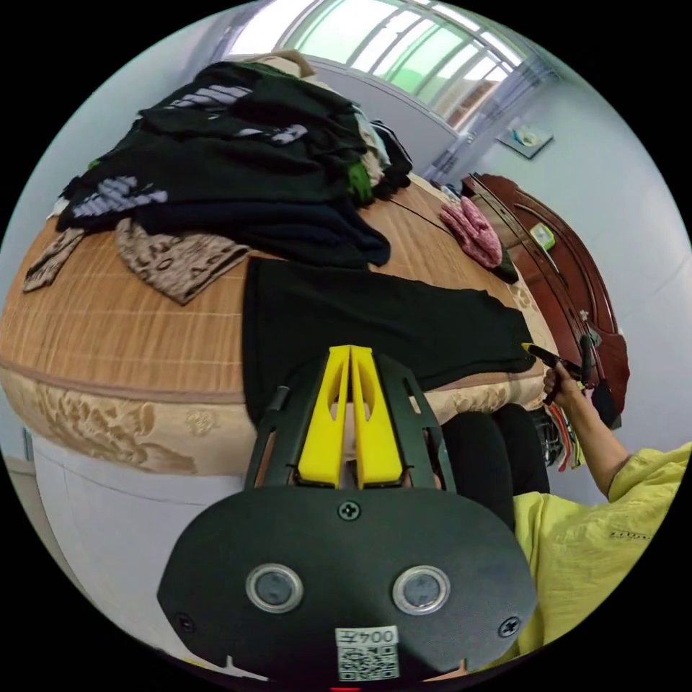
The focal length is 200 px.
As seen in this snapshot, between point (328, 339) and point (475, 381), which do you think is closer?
point (328, 339)

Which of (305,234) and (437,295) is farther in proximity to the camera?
(437,295)

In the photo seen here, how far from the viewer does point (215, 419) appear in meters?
0.28

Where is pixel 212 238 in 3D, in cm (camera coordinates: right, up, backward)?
(-33.3, 27.9, -38.6)

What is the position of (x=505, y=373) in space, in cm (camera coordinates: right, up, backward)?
(71.1, -9.5, -75.4)

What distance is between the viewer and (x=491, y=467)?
0.38m

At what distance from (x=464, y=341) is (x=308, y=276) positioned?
0.57m

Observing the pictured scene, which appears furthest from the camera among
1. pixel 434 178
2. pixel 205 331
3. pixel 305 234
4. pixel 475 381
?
pixel 434 178

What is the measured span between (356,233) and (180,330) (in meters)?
0.53

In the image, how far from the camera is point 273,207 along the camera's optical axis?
389 millimetres

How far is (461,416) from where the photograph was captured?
0.54 metres

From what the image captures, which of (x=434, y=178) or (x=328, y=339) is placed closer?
(x=328, y=339)

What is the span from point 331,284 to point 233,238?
27.8 centimetres

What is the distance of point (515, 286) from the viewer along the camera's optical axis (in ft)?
4.71

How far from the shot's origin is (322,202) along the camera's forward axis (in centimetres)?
47.3

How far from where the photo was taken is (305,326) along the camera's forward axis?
0.41 m

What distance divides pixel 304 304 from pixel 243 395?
224mm

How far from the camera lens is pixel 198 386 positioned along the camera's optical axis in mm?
280

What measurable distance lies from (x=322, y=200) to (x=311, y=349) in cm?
42.4

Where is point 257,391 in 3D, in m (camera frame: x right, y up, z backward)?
(-0.151, -0.065, -0.317)

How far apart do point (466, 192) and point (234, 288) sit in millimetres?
3267

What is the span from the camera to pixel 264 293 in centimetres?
39.2

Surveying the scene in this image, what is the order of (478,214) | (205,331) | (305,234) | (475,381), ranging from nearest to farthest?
(205,331) < (305,234) < (475,381) < (478,214)
